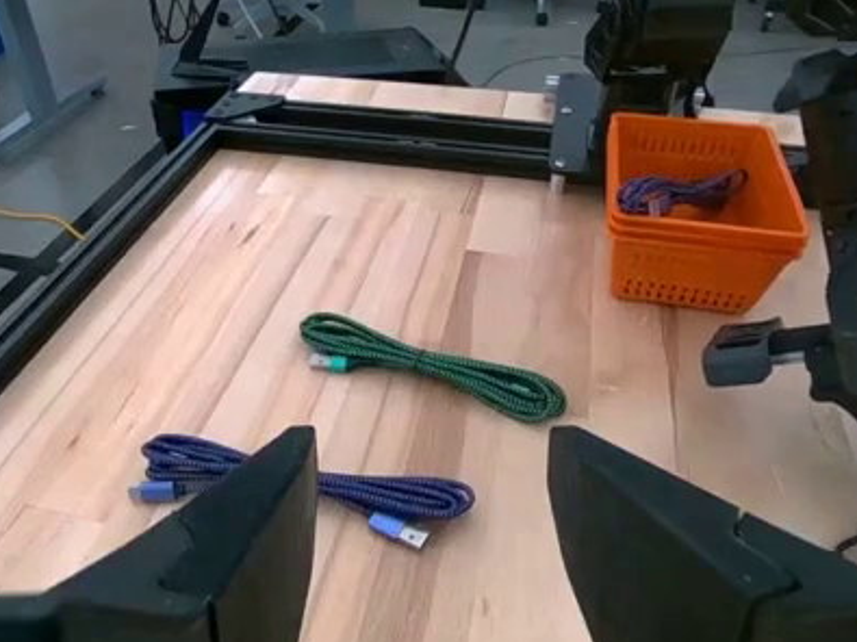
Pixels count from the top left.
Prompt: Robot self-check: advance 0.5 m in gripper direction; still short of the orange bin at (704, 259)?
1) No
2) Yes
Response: 1

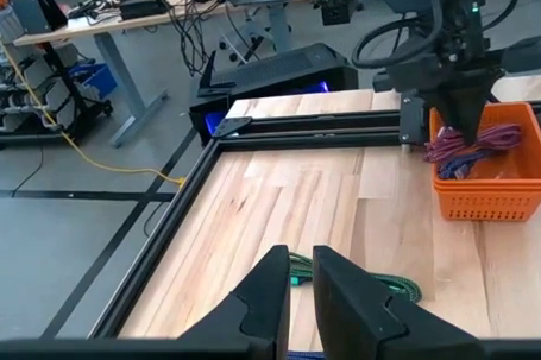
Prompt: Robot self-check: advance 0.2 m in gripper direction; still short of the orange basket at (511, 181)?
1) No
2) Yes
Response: 2

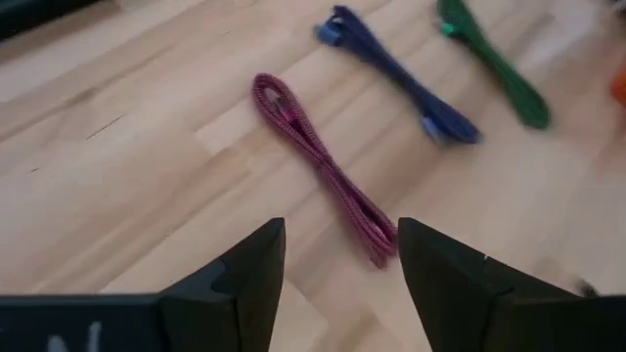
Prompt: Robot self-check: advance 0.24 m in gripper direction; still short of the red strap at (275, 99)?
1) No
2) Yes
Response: 1

